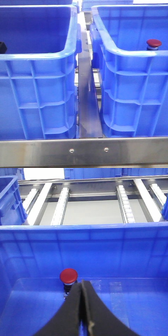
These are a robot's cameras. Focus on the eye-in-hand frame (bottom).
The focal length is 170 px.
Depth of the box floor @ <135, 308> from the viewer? About 39.1 cm
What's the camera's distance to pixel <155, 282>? About 43.8 cm
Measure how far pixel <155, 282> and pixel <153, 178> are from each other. About 72.3 cm
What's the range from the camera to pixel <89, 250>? About 38.7 cm
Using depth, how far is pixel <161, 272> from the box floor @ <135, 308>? About 11.2 cm
